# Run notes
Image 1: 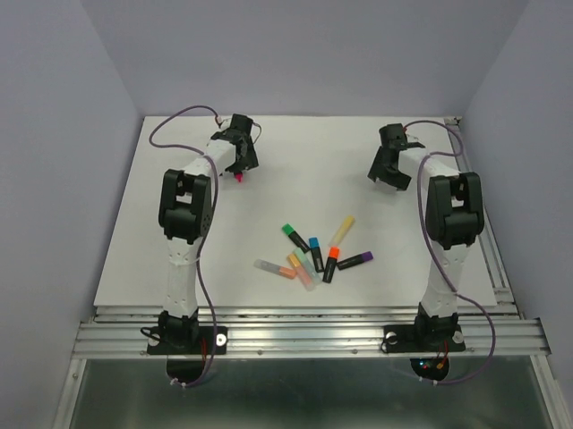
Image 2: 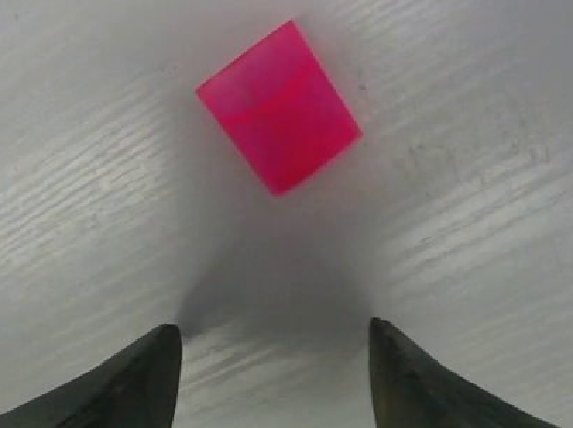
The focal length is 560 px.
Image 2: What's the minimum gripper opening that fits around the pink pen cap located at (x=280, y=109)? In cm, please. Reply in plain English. 2.6 centimeters
